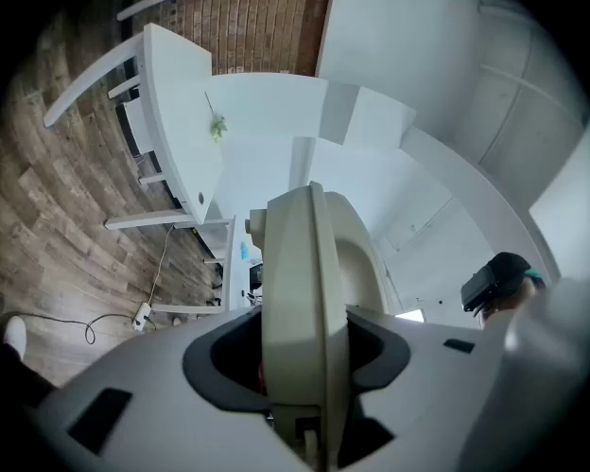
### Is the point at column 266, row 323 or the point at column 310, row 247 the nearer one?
The point at column 266, row 323.

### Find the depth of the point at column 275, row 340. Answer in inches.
2.7 in.

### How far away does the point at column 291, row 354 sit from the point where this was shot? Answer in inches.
2.5 in.

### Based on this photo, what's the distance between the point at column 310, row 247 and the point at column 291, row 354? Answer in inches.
2.6 in.

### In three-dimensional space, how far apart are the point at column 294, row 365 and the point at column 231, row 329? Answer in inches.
1.5 in.

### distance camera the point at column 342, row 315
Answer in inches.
2.8 in.

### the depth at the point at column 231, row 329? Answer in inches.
2.5 in.

